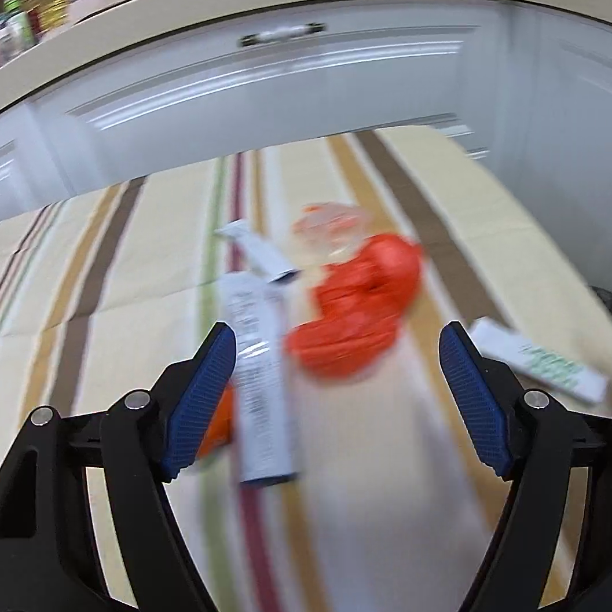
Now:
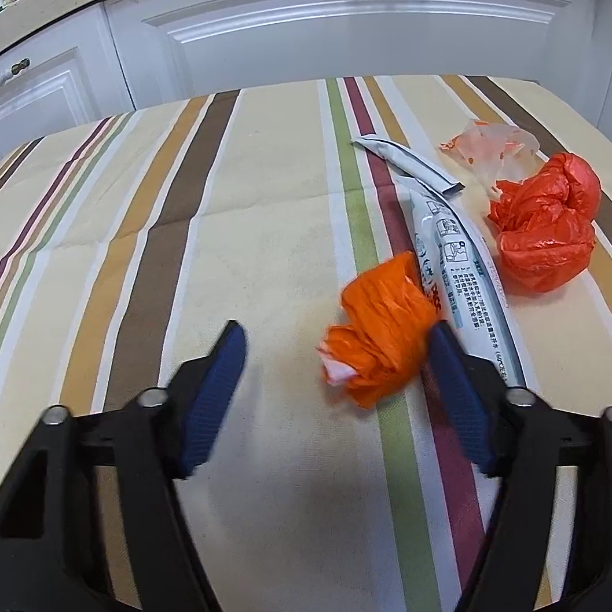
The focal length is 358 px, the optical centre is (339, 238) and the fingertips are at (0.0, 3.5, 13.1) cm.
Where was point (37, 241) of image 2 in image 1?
out of view
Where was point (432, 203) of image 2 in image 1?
[241, 301]
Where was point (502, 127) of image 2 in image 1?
[331, 210]
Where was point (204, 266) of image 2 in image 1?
[97, 356]
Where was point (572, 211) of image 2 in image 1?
[375, 298]
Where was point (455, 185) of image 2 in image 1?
[286, 273]
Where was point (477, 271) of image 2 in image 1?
[267, 364]
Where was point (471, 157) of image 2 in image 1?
[313, 239]
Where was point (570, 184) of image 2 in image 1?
[374, 270]
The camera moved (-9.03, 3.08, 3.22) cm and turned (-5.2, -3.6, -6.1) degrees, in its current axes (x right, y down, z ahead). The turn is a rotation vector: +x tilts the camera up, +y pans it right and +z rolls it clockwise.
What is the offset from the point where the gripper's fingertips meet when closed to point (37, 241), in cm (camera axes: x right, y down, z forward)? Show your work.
Match in image 1: out of view, so can't triangulate
Depth ≈ 21.4 cm
Right of the camera ≈ -24.6 cm
Down from the camera ≈ 0.2 cm
Offset = (right, down, depth) - fingertips = (-24.6, 0.2, 21.4) - (0.0, 3.5, 13.1) = (-24.6, -3.3, 8.3) cm
Would the fingertips close on that exact spot? no
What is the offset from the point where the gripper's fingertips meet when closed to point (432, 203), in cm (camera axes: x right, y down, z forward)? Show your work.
Match in image 1: (241, 301)
Lens distortion: small
With the camera's turn undone = (241, 301) rotated by (5.2, 3.6, 6.1) degrees = (261, 258)
Disparity in x = 261 - 432 = -171 px
Pixels from centre = 261 - 339 = -78 px
Depth = (focal length · move right - pixels from centre · move ahead) / disparity = (358 · (-9.03) - (-78) · 3.22) / (-171) = (-3232.74 - (-251.16)) / (-171) = -2981.58 / (-171) = 17.4 cm
Right of the camera = (x - centre x) · depth / focal length = (432 - 339) · 17.4 / 358 = 4.5 cm
Down from the camera = (y - centre y) · depth / focal length = (203 - 238) · 17.4 / 358 = -1.7 cm
Offset = (right, down, depth) - fingertips = (4.5, -1.7, 17.4) - (0.0, 3.5, 13.1) = (4.5, -5.2, 4.3) cm
Would the fingertips close on that exact spot? no
